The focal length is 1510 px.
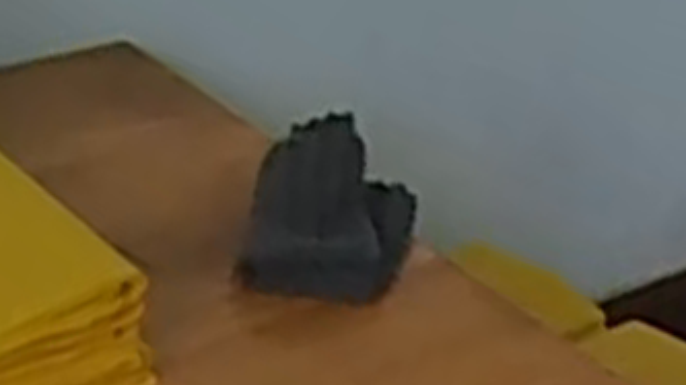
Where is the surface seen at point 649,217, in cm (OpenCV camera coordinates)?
(28.5, 2.4, 143.9)

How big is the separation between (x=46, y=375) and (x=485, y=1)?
874 millimetres

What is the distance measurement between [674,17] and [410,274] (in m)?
0.70

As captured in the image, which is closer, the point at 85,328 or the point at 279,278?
the point at 85,328

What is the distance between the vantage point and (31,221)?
1.878 feet

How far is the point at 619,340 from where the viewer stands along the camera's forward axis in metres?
0.98

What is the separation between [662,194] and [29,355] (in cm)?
97.2

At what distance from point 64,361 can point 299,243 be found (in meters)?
0.13

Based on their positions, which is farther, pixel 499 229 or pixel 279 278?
pixel 499 229

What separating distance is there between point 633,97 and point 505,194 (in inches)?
6.58

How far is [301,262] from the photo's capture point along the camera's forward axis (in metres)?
0.64

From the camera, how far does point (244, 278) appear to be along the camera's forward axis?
25.15 inches

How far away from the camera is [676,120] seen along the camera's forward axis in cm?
137.2

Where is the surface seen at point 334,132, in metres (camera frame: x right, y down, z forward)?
(-0.004, -0.027, 0.692)

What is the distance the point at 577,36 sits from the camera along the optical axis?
1.35 meters

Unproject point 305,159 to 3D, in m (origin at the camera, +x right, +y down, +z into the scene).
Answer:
(-0.016, -0.015, 0.671)

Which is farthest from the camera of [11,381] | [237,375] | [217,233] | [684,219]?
[684,219]

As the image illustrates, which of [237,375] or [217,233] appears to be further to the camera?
[217,233]

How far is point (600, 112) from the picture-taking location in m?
1.37

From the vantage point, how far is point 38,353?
1.772 feet

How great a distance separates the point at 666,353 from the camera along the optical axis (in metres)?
0.95

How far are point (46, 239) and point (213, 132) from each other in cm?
21.8

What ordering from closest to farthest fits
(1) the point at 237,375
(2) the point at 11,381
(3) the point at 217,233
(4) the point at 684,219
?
(2) the point at 11,381
(1) the point at 237,375
(3) the point at 217,233
(4) the point at 684,219
